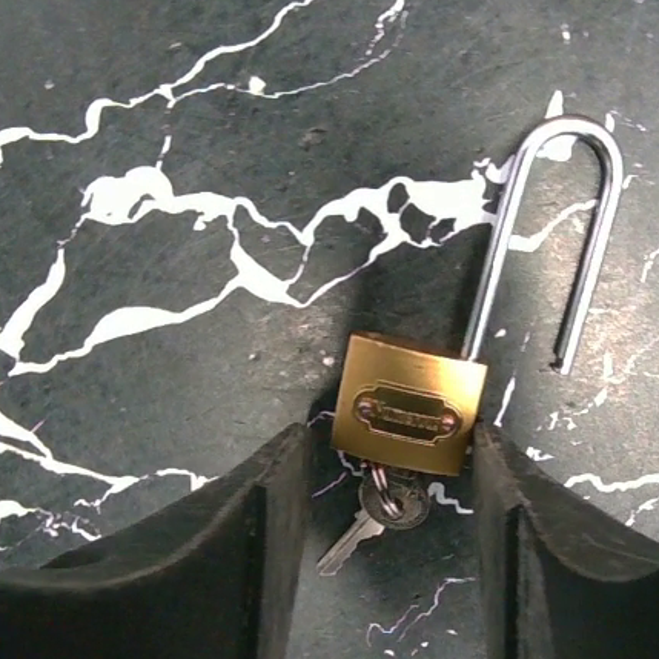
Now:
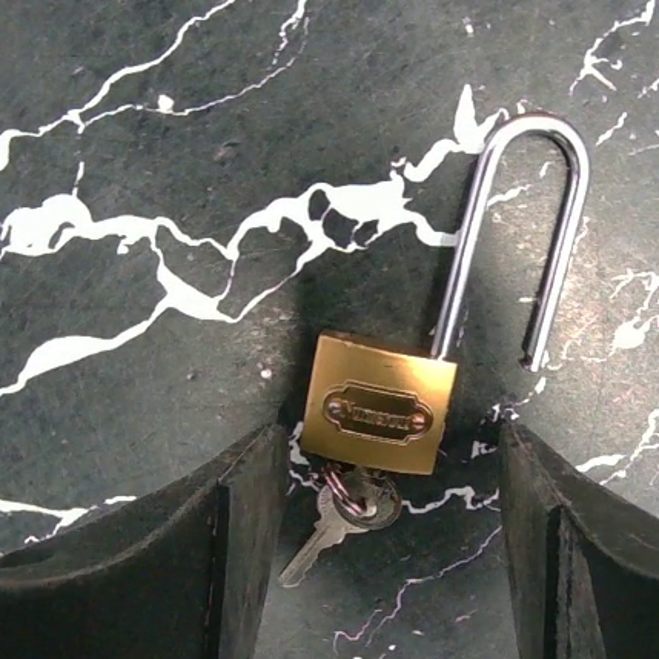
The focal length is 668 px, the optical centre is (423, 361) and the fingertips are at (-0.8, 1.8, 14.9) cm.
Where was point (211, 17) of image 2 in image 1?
[310, 3]
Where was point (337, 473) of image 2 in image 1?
[379, 467]
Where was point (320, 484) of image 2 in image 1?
[366, 475]
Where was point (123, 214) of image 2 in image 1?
[204, 191]
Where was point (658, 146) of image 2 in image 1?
out of view
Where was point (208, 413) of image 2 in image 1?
[266, 395]
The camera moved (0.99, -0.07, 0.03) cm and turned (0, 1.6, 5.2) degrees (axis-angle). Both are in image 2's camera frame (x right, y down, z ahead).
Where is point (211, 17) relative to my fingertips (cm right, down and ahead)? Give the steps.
In image 1: (310, 3)
Lens distortion: small
With the camera's turn undone = (310, 3) rotated by (0, -1.6, -5.2) degrees = (258, 14)
Shift in x = 258 − 211 = 47 px
Pixels from centre = 258 − 423 = -165 px
Depth = (focal length × move right − pixels from centre × move ahead) / shift = (668 × 0.99 − (-165) × 0.03) / 47 = (661.32 − (-4.95)) / 47 = 666.27 / 47 = 14.2 cm
Right of the camera = (x − centre x) × depth / focal length = (211 − 423) × 14.2 / 668 = -4.5 cm
Down from the camera = (y − centre y) × depth / focal length = (17 − 361) × 14.2 / 668 = -7.3 cm
From the fingertips = (right, down, depth) − fingertips = (-4.5, -7.3, 14.2) − (-0.8, 1.8, 14.9) = (-3.7, -9.1, -0.7) cm
Between the fingers? no
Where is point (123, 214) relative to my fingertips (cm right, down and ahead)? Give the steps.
In image 1: (204, 191)
Lens distortion: small
With the camera's turn undone = (204, 191) rotated by (0, -1.6, -5.2) degrees = (168, 211)
Shift in x = 168 − 123 = 45 px
Pixels from centre = 168 − 423 = -255 px
Depth = (focal length × move right − pixels from centre × move ahead) / shift = (668 × 0.99 − (-255) × 0.03) / 45 = (661.32 − (-7.65)) / 45 = 668.97 / 45 = 14.9 cm
Right of the camera = (x − centre x) × depth / focal length = (123 − 423) × 14.9 / 668 = -6.7 cm
Down from the camera = (y − centre y) × depth / focal length = (214 − 361) × 14.9 / 668 = -3.3 cm
From the fingertips = (right, down, depth) − fingertips = (-6.7, -3.3, 14.9) − (-0.8, 1.8, 14.9) = (-5.9, -5.1, 0.0) cm
Between the fingers? no
